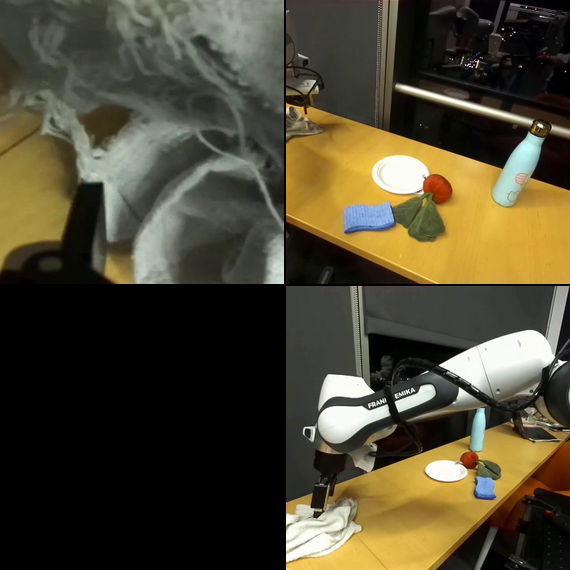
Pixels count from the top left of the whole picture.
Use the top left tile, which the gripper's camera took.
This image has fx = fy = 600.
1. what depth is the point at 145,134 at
About 20.9 centimetres
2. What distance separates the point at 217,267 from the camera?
About 22.7 centimetres
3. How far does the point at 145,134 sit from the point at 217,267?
About 6.0 centimetres
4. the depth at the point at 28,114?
About 21.4 centimetres
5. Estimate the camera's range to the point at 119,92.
About 19.0 centimetres
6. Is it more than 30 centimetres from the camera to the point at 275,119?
No
